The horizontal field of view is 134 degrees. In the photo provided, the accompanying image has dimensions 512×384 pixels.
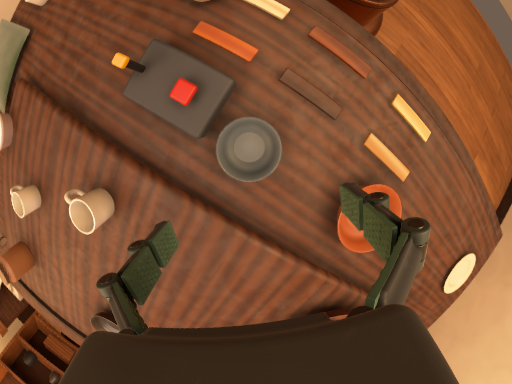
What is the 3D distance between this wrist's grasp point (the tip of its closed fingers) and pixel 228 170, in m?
0.22

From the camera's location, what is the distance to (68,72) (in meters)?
0.33

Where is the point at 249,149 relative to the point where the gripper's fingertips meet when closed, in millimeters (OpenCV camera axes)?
(-11, -98, 227)

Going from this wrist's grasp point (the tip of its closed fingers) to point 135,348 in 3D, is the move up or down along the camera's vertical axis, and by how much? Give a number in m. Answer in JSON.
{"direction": "down", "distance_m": 0.019}

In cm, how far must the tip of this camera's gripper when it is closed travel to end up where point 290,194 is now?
27.1

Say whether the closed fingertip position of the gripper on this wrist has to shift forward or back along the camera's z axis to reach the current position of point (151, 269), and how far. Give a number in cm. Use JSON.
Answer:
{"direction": "back", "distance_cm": 4.1}

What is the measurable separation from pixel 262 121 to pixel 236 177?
104mm

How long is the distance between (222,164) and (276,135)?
0.337 feet

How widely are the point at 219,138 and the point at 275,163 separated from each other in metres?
0.10

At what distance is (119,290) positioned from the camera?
9.0cm

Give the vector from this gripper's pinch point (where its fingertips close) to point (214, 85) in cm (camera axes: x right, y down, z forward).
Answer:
(-6.6, -19.1, 15.0)

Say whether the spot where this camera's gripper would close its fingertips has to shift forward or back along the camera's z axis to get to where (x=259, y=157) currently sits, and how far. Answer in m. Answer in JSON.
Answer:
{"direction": "forward", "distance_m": 0.231}

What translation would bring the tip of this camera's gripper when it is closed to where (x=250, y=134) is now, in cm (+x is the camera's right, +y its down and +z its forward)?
(-0.9, -12.4, 21.8)

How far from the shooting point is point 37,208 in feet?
1.30

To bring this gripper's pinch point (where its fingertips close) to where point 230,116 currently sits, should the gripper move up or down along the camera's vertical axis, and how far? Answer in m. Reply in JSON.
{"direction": "up", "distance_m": 0.158}

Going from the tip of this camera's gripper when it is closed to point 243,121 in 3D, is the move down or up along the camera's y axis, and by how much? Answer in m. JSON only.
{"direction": "up", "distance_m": 0.138}

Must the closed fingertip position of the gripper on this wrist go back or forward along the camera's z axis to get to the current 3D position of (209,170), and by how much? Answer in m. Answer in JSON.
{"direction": "forward", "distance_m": 0.246}

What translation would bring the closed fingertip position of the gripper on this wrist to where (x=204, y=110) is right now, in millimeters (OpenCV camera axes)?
(-82, -152, 163)

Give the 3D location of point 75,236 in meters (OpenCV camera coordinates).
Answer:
(-0.460, 0.113, 0.418)

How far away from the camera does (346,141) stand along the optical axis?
0.40 metres
